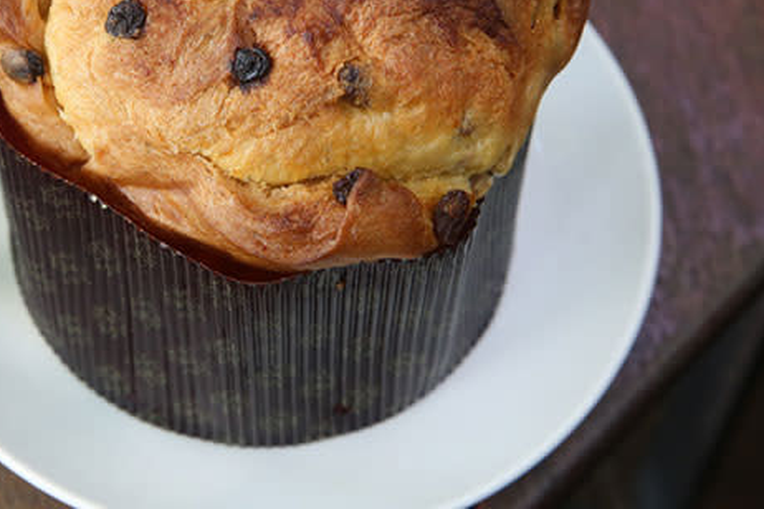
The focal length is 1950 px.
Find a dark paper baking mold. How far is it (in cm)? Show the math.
Pixel: (238, 323)
Endpoints: (20, 283), (467, 347)
Apparent span = √((467 − 20)² + (347 − 283)²) = 452 px
True span ≈ 13.0 cm
Depth = focal length × true span / apparent span = 1950 × 13.0 / 452 = 56.1 cm
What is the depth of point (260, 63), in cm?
50.8
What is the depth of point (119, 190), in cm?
52.8
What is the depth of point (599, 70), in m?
0.630
